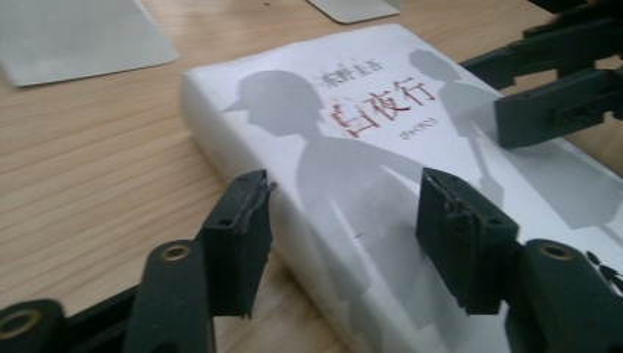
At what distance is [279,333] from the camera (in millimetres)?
118

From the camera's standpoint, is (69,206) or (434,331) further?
(69,206)

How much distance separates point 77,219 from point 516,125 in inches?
7.40

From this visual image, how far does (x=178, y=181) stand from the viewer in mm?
148

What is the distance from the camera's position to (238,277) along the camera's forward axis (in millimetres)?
70

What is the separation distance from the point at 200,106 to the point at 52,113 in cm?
8.2

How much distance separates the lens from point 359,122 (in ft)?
0.452

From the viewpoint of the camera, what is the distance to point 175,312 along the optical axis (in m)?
0.051

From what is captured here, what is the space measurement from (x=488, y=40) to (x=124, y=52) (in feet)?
1.139

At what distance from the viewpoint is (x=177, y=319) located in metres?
0.049

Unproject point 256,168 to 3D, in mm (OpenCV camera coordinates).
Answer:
(-21, -3, 119)

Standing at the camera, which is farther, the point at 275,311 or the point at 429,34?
the point at 429,34

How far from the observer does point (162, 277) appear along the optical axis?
0.058 m

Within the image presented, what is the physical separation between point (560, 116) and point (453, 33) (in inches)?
9.33

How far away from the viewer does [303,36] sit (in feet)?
0.831

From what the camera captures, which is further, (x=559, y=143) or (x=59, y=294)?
(x=559, y=143)

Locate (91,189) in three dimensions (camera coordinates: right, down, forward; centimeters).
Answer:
(-9.4, 0.5, 13.6)

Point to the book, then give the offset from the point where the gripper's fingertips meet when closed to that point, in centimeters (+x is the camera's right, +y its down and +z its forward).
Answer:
(382, 161), offset (1.9, -1.4, 1.3)
